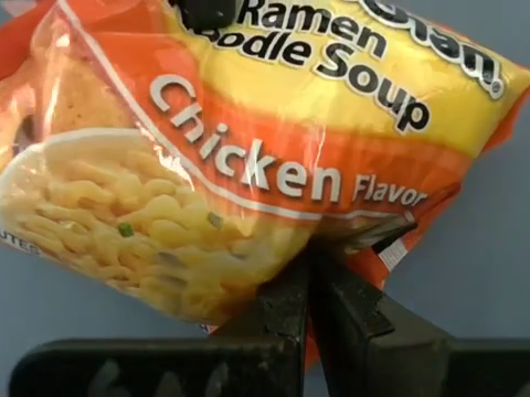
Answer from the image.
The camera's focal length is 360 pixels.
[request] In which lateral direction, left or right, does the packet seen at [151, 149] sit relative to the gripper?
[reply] I'm going with left.
